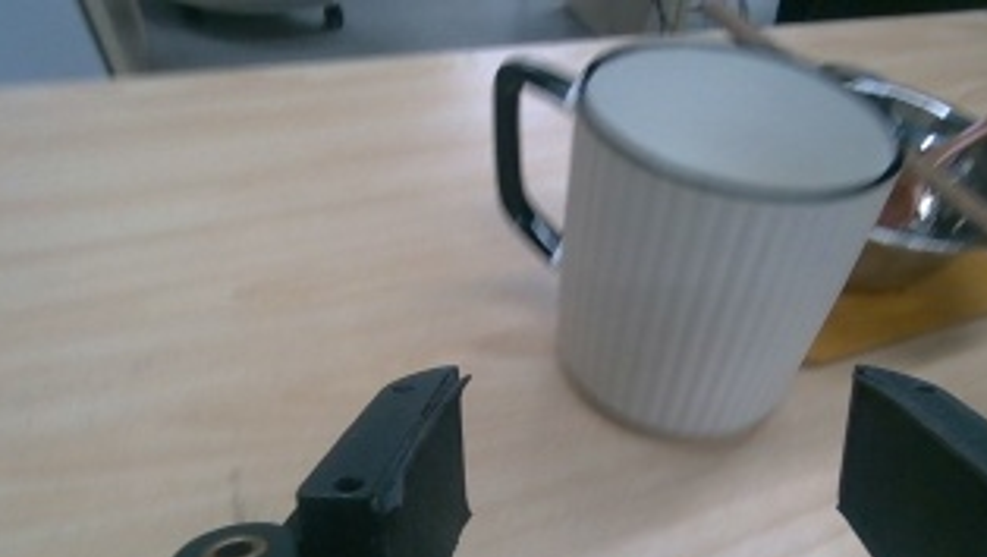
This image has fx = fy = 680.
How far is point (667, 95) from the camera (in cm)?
19.2
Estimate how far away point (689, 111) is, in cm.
18.9
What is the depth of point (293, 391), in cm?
22.3
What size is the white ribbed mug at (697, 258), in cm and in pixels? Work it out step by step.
Real size ≈ 12.2 cm
Edges: (697, 45), (697, 435)
Apparent size = 435 - 45 = 390 px
